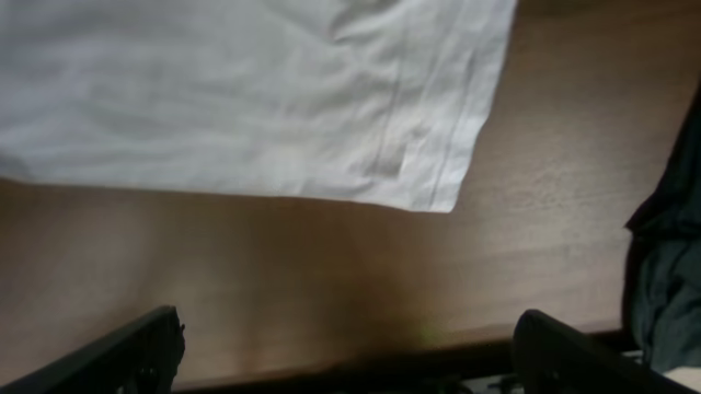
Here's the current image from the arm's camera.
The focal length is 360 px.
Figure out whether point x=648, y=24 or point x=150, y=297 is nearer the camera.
point x=648, y=24
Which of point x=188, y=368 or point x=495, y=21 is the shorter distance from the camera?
point x=495, y=21
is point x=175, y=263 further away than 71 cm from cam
No
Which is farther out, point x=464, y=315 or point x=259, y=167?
point x=464, y=315
